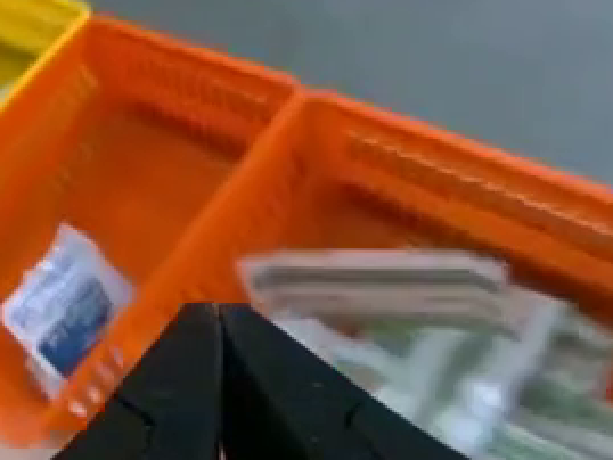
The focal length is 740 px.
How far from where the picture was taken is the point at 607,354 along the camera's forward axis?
248 millimetres

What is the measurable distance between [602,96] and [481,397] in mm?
1255

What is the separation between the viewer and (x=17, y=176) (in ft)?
0.970

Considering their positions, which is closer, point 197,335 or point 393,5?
point 197,335

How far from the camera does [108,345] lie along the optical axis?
0.217 metres

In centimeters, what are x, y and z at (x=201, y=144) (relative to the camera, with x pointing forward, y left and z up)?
(32.0, 4.7, 3.7)

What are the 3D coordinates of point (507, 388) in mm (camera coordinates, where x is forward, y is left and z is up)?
(241, -58, -48)

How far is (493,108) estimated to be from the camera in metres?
1.394

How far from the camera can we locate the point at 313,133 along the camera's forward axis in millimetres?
266

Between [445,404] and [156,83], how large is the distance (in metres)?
0.171

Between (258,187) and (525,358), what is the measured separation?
9.9 centimetres

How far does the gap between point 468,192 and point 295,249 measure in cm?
6.7

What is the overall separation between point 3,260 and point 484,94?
1.229 metres

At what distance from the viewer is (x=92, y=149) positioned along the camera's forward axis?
326 millimetres

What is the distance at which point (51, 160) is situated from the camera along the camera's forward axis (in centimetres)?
30.9

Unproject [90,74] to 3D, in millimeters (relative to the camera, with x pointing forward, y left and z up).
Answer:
(311, 95, 69)

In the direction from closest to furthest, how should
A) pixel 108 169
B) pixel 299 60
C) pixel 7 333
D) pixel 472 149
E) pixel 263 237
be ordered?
pixel 472 149
pixel 263 237
pixel 7 333
pixel 108 169
pixel 299 60

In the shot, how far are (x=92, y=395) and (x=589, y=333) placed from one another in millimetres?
155

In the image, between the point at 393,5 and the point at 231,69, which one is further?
the point at 393,5

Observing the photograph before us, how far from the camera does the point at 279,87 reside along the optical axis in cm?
26.6

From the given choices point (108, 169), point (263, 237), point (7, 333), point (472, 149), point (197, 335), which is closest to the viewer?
point (197, 335)

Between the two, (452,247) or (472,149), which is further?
(452,247)

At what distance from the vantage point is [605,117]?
53.25 inches
